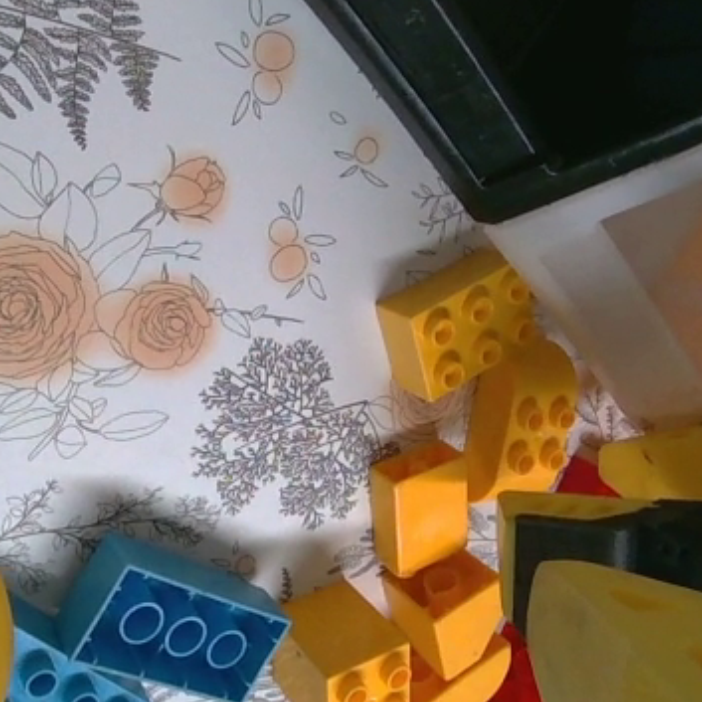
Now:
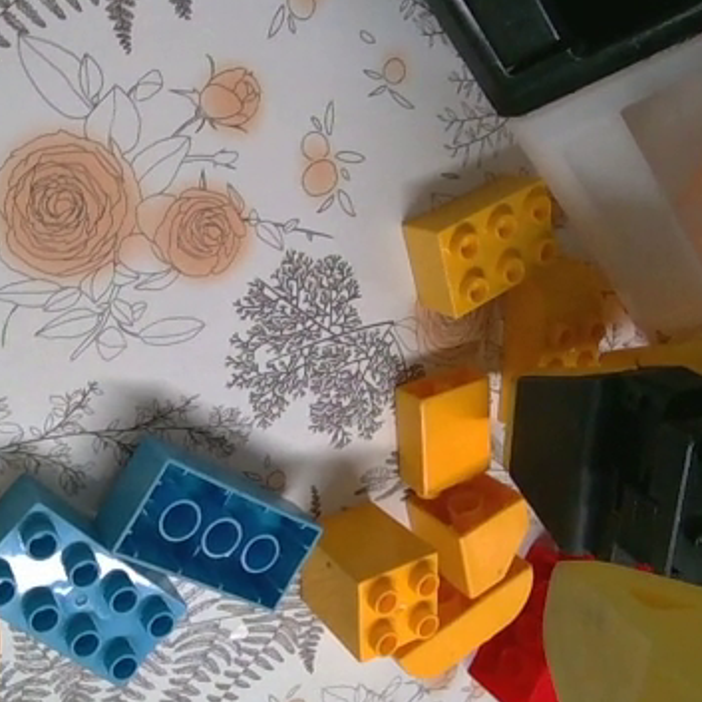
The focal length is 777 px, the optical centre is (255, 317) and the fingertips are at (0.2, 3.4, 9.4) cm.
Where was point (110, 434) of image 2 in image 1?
[71, 531]
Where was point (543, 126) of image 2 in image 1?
[518, 233]
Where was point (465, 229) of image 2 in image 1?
[439, 314]
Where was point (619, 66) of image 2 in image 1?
[596, 181]
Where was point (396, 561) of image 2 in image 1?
[367, 654]
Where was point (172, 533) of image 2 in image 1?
[133, 636]
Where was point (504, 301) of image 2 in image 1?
[479, 379]
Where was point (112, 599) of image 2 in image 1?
out of view
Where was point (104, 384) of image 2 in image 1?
[64, 483]
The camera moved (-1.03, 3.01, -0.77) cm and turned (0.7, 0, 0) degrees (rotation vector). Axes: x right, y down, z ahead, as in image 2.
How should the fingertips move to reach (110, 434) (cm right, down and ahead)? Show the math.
Same point in image 1: (71, 531)
Lens distortion: small
With the camera's turn undone = (71, 531) rotated by (-0.7, 0, 0) degrees = (70, 541)
Disparity in y = 541 - 434 = 107 px
Pixels from centre = 541 - 317 = 224 px
Depth = (focal length × move down - pixels from centre × move ahead) / disparity = (777 × 3.01 - 224 × (-0.77)) / 107 = (2338.77 - (-172.48)) / 107 = 2511.25 / 107 = 23.5 cm
Right of the camera = (x - centre x) × depth / focal length = (110 - 255) × 23.5 / 777 = -4.4 cm
Down from the camera = (y - centre y) × depth / focal length = (434 - 317) × 23.5 / 777 = 3.5 cm
From the fingertips = (right, down, depth) - fingertips = (-4.4, 3.5, 23.5) - (0.2, 3.4, 9.4) = (-4.6, 0.1, 14.1) cm
Between the fingers? no
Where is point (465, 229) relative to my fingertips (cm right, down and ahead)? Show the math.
Same point in image 1: (439, 314)
Lens distortion: small
With the camera's turn undone = (439, 314) rotated by (-0.7, 0, 0) degrees = (439, 323)
Disparity in y = 323 - 229 = 94 px
Pixels from centre = 323 - 317 = 6 px
Depth = (focal length × move down - pixels from centre × move ahead) / disparity = (777 × 3.01 - 6 × (-0.77)) / 94 = (2338.77 - (-4.62)) / 94 = 2343.39 / 94 = 24.9 cm
Right of the camera = (x - centre x) × depth / focal length = (465 - 255) × 24.9 / 777 = 6.7 cm
Down from the camera = (y - centre y) × depth / focal length = (229 - 317) × 24.9 / 777 = -2.8 cm
From the fingertips = (right, down, depth) - fingertips = (6.7, -2.8, 24.9) - (0.2, 3.4, 9.4) = (6.5, -6.2, 15.5) cm
Between the fingers? no
